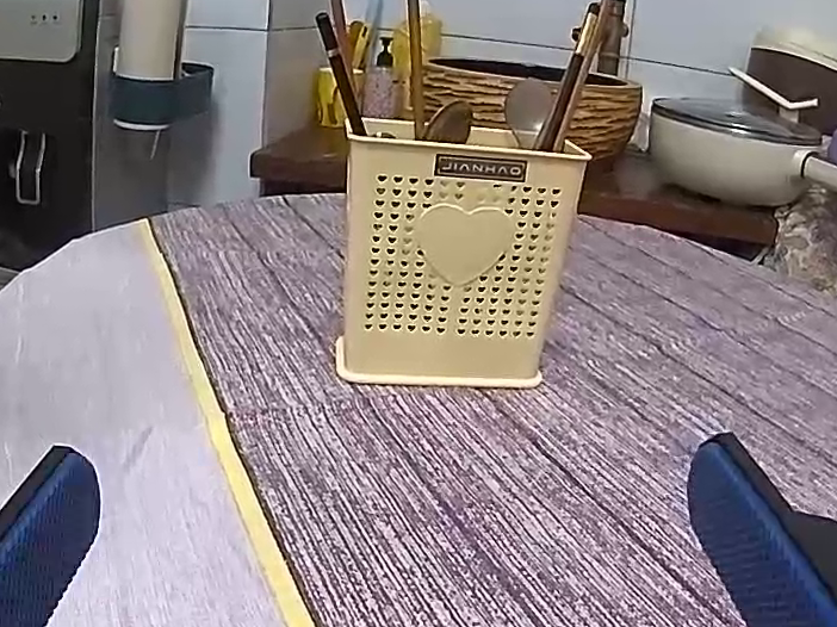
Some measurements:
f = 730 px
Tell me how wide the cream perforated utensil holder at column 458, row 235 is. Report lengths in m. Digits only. 0.130
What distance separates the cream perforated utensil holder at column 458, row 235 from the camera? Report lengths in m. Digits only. 0.422
